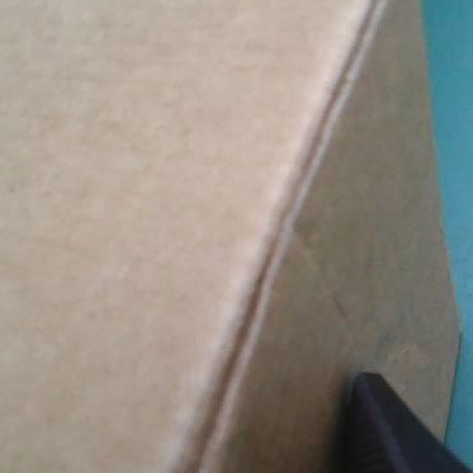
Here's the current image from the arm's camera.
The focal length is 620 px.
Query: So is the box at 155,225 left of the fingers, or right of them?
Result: Left.
